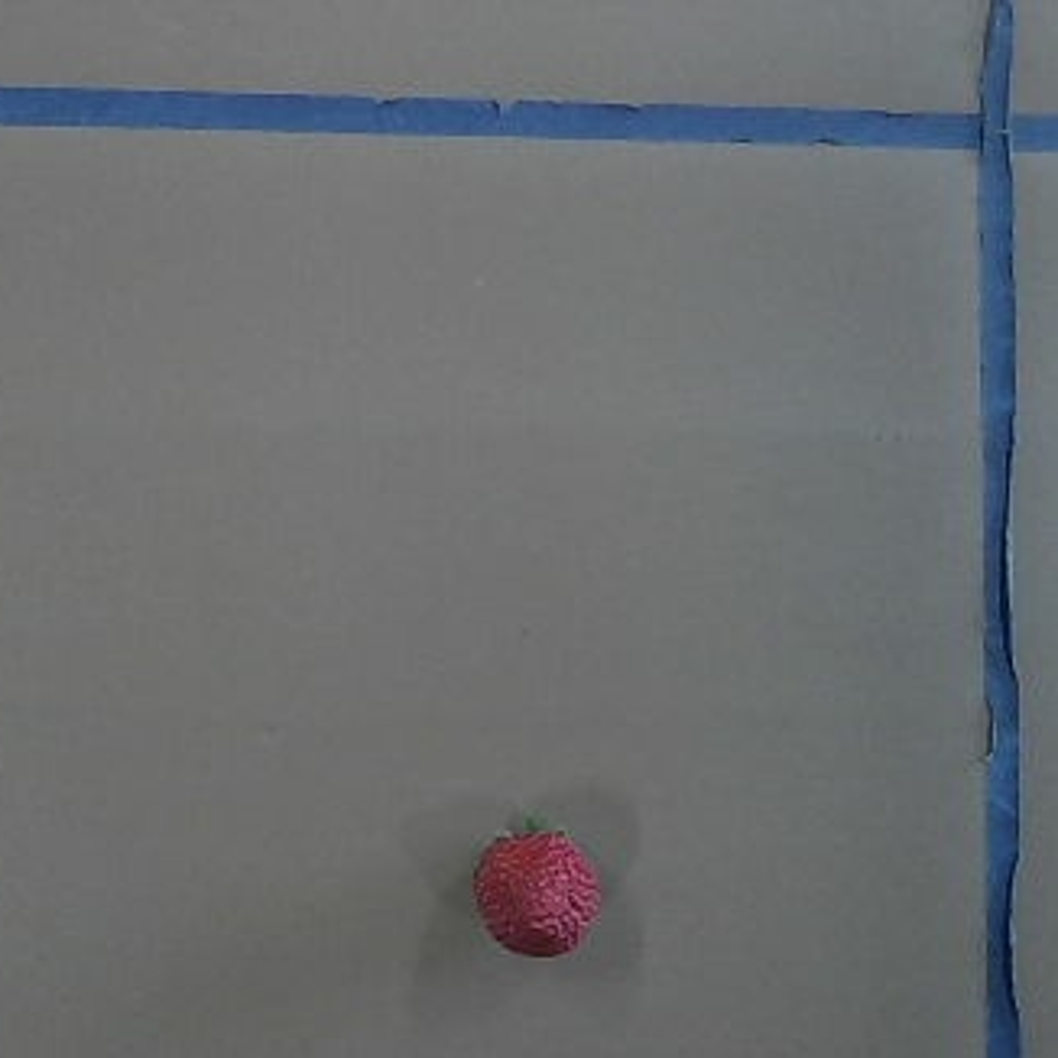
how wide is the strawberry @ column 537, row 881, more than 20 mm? yes
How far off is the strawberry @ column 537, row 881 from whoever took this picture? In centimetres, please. 36.3 cm
